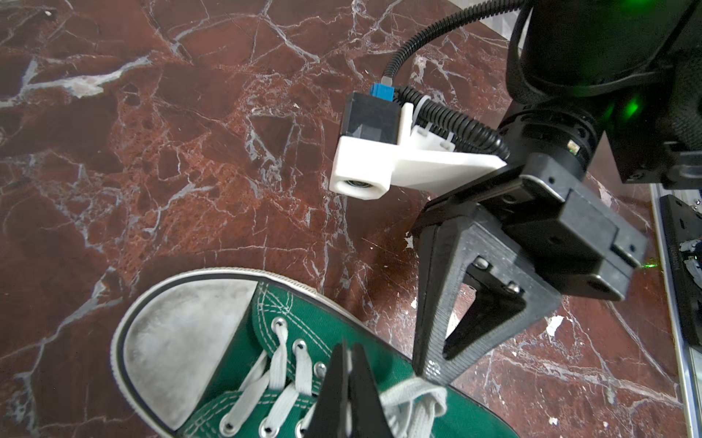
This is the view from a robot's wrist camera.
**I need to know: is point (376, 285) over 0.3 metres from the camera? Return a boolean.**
False

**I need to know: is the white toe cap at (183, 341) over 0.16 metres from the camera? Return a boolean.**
False

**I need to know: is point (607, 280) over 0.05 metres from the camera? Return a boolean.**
True

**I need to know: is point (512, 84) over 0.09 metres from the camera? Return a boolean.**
True

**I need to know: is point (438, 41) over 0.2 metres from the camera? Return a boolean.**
True

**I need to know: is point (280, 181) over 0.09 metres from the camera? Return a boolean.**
True

